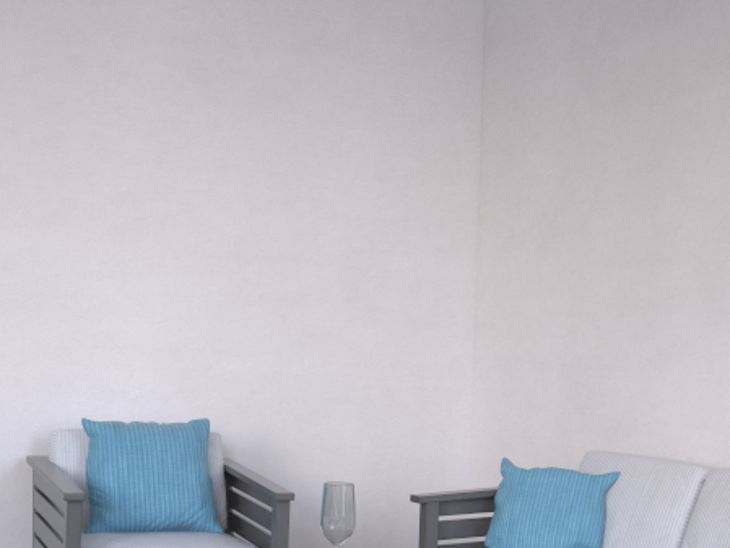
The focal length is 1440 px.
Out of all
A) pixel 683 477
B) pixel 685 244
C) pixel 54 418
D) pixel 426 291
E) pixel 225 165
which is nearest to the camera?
pixel 683 477

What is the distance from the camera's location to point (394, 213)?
6196 millimetres

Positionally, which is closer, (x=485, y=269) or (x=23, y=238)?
(x=23, y=238)

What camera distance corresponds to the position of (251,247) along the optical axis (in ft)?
19.3

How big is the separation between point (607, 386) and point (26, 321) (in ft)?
7.28

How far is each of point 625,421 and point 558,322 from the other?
58 centimetres

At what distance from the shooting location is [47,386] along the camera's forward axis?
5487mm

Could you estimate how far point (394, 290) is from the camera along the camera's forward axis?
6.19 meters

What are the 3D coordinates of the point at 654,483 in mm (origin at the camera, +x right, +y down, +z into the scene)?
(966, 702, 4855)

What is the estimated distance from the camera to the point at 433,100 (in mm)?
6303

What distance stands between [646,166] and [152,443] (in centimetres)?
208

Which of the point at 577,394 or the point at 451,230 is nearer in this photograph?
the point at 577,394

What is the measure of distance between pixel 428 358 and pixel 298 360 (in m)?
0.62

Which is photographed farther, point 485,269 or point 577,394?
point 485,269

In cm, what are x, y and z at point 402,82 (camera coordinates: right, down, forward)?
(16, -83, 624)

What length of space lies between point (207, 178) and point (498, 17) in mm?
1511

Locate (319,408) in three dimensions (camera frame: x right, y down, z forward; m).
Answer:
(-0.19, 0.56, 6.01)

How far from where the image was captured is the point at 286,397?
234 inches

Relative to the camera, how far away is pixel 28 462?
210 inches

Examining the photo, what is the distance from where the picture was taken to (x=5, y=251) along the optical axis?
17.8 ft

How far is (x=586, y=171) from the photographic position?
569 cm

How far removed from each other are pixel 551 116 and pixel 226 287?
1.50m

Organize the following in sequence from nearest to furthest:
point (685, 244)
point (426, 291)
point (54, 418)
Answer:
point (685, 244) → point (54, 418) → point (426, 291)
